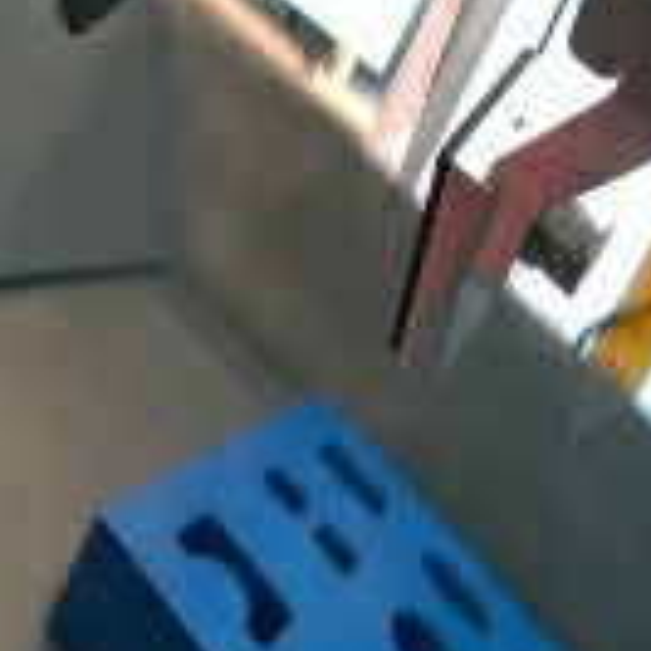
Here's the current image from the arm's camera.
**Question:** Would you say the spot at (379, 609) lies more than 17 centimeters from where the camera is?
**Answer:** yes

**Question:** quick check: the spot at (75, 575) or the spot at (349, 545) closer to cam?
**Answer:** the spot at (75, 575)

**Question:** Is the spot at (95, 452) farther from the camera than the spot at (95, 17)?
**Answer:** yes

**Question:** What distance separates the spot at (555, 516) from the camera? [cm] A rough figure will do.
**Answer:** about 55 centimeters

**Question:** Tell me the distance from the viewpoint to the spot at (168, 354). [cm] A rough figure will do.
**Answer:** about 52 centimeters

**Question:** distance the spot at (75, 575) and the spot at (95, 17)
[cm] A rough figure will do.
**Answer:** about 20 centimeters

